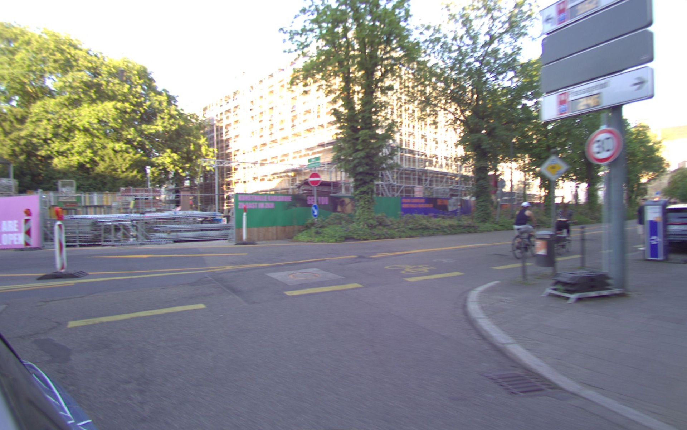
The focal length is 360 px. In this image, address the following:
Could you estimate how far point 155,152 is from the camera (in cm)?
4089

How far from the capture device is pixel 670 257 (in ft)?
31.8

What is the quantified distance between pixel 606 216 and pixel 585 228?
31360 millimetres

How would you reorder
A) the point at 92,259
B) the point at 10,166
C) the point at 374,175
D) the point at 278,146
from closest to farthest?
the point at 92,259 < the point at 374,175 < the point at 10,166 < the point at 278,146

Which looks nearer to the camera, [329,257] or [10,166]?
[329,257]

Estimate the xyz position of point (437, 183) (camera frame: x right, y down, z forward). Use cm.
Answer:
(1317, -392, 4745)

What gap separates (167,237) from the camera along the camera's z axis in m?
15.3

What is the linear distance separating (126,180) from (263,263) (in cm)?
3500

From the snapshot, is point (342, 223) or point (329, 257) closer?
point (329, 257)

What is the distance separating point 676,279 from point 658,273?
1.01 m

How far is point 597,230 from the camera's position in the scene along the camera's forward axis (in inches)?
848

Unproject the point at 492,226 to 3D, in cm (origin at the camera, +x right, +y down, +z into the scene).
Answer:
(891, 73, 2057)

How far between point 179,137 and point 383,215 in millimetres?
37172

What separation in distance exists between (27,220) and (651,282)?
18414mm

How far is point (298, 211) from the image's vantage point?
671 inches

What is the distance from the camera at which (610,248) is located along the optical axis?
43.3ft

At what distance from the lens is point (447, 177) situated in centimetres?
4925

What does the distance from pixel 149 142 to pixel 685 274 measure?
153 feet

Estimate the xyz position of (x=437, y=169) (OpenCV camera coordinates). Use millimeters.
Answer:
(13174, -5715, 47501)

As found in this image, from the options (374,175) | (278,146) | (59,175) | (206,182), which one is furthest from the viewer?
(206,182)

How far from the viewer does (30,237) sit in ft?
43.8

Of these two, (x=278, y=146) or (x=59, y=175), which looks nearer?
(x=59, y=175)

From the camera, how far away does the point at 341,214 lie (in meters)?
16.9
